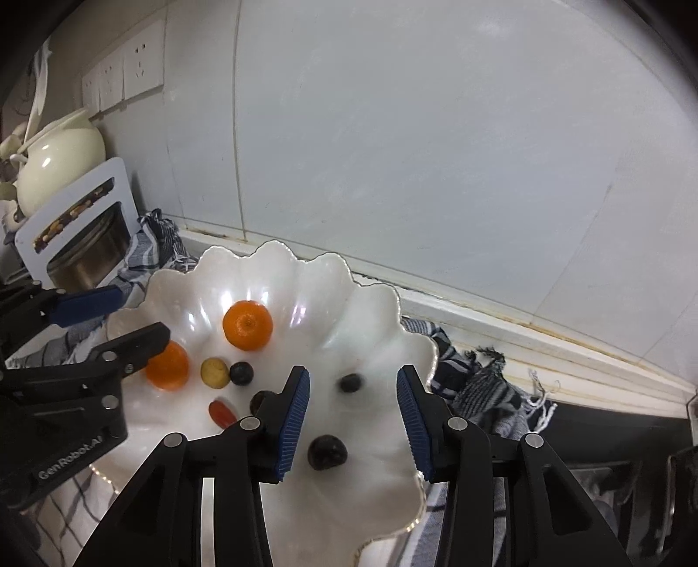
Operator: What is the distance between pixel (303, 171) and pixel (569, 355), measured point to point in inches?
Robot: 14.2 inches
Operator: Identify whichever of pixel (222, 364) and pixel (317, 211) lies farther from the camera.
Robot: Pixel (317, 211)
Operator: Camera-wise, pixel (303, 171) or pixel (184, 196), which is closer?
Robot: Pixel (303, 171)
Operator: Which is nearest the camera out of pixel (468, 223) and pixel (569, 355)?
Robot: Pixel (468, 223)
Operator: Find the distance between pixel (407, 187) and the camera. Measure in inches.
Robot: 7.9 inches
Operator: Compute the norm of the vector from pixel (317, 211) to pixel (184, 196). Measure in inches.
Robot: 7.3 inches
